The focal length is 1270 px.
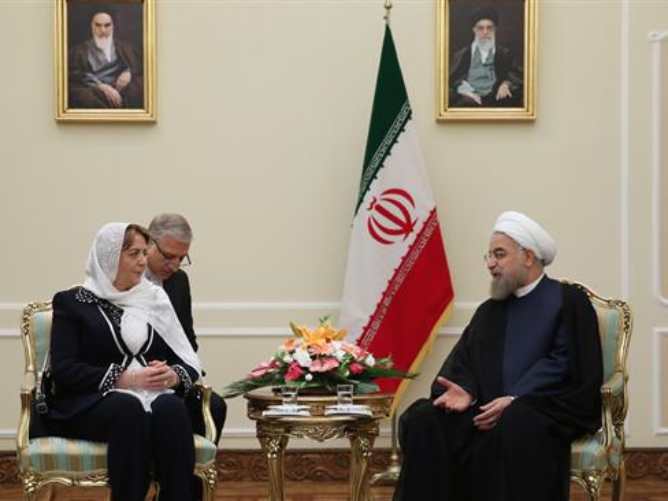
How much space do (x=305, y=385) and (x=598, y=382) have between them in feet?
4.08

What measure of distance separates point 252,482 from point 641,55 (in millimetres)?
3400

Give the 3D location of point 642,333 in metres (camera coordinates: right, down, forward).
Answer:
(1.82, 0.49, 7.53)

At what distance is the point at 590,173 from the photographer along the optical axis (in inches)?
296

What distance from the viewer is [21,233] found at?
7.39 m

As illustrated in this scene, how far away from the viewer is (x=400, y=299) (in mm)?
7215

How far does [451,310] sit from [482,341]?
5.56 ft

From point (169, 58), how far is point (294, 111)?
0.80m

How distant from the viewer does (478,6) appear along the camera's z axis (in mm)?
7453

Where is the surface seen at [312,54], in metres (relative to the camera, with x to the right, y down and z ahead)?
(-0.13, -1.16, 7.46)

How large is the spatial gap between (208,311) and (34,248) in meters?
1.08

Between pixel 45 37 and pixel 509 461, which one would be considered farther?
pixel 45 37

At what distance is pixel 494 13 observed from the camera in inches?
293

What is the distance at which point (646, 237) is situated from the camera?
24.7ft

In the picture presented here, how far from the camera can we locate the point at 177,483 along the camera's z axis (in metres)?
5.10

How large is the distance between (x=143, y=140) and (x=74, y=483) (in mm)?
2767

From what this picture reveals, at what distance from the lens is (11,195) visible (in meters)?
7.39

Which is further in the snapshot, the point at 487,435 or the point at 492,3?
the point at 492,3

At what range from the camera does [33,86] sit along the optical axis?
7380mm

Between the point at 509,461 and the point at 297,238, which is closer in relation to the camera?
the point at 509,461

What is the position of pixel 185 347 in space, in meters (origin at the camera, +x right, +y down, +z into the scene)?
(-0.65, 0.42, 5.52)
